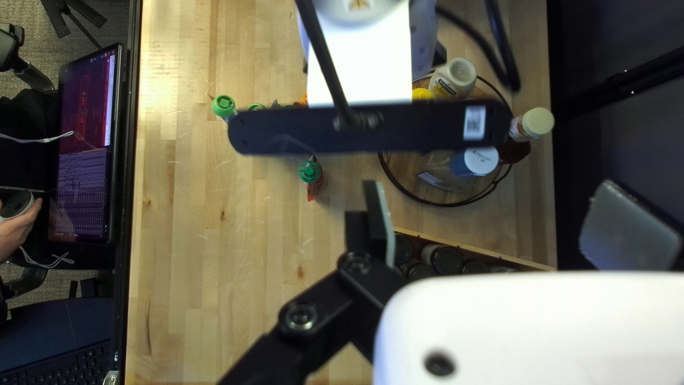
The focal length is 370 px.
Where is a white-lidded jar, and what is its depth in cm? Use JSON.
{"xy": [533, 124], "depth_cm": 45.7}
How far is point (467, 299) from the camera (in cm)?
8.6
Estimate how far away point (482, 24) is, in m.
0.707
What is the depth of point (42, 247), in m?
0.889
